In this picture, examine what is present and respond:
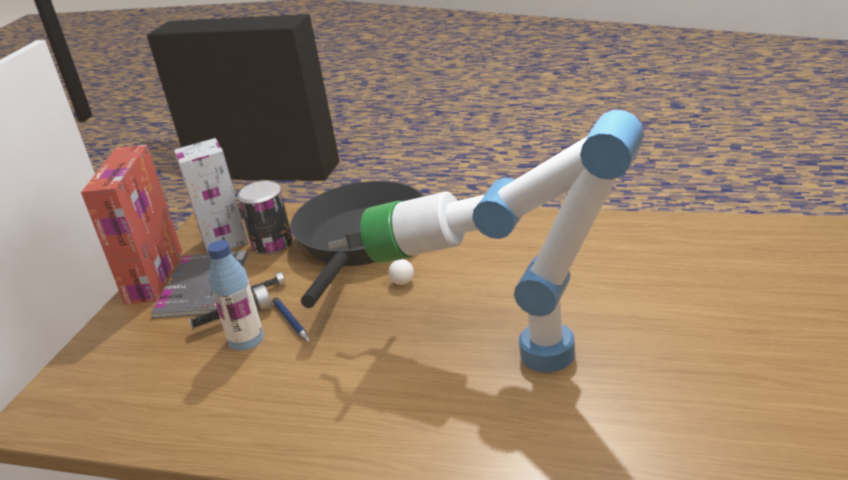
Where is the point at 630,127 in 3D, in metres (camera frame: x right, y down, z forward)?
(0.226, -0.123, 0.936)

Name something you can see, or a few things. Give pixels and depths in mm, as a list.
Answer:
- ball [401, 272]: 1329 mm
- can [265, 217]: 1447 mm

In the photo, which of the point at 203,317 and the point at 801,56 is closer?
the point at 203,317

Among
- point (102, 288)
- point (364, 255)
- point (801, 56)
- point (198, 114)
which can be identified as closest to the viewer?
point (364, 255)

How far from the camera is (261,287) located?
4.366ft

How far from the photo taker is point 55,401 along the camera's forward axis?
1218 mm

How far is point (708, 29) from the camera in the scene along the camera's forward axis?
4516 millimetres

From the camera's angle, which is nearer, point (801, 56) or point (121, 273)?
point (121, 273)

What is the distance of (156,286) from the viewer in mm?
1414

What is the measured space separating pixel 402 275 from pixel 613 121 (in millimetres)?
496

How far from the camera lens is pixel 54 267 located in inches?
65.32

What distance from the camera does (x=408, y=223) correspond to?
1.122 meters

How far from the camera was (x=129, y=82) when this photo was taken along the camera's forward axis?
16.553 feet

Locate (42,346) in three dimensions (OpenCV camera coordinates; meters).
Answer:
(-0.730, 0.204, 1.636)

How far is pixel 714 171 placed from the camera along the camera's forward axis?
321.6 cm

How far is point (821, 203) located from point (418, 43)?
2.658 m

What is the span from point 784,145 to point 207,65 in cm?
229.6

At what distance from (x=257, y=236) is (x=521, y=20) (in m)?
3.917
